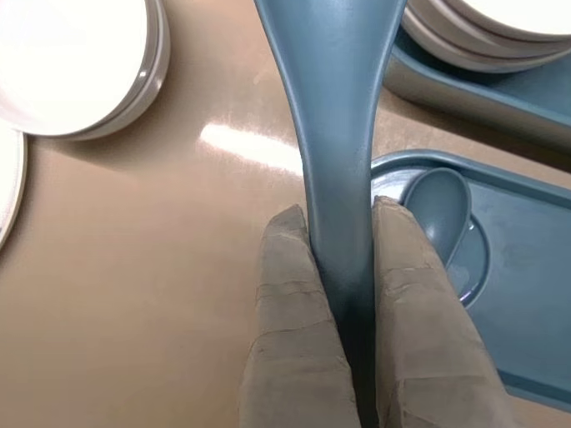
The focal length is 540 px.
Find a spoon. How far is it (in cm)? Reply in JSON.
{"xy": [438, 191], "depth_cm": 29.6}
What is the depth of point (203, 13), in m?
0.34
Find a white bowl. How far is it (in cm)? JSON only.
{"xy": [46, 17], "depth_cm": 29.8}
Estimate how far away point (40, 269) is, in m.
0.36
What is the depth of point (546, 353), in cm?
33.4
